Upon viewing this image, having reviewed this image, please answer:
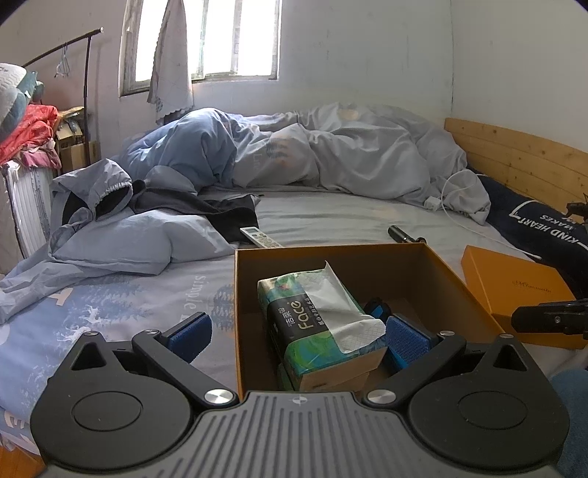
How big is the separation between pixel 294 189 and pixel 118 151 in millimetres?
1096

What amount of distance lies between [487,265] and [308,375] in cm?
46.0

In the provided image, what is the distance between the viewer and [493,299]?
37.7 cm

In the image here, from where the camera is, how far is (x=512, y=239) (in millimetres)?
707

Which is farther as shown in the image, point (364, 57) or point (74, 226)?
point (364, 57)

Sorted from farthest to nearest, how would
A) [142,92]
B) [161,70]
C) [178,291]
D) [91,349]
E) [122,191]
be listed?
[142,92] > [161,70] > [122,191] > [178,291] > [91,349]

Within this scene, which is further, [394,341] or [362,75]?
[362,75]

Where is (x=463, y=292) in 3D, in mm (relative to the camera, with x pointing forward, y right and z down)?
(308, 208, 52)

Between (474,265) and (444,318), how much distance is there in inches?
8.12

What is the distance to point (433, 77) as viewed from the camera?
1.27 m

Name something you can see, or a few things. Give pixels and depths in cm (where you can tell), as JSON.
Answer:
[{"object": "rumpled duvet", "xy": [331, 151], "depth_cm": 99.0}, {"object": "wooden headboard", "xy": [515, 158], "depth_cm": 92.5}, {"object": "barred window", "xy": [206, 40]}, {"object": "white wall", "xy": [360, 55], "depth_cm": 119.5}]

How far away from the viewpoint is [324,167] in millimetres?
990

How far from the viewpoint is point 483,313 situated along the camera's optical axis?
0.885 feet

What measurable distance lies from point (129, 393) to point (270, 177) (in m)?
0.93

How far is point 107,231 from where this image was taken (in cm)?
47.0

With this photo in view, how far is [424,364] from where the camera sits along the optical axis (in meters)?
0.07

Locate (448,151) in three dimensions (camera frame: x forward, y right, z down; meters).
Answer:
(1.062, 0.667, -0.457)

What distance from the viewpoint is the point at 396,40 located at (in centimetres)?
115.4
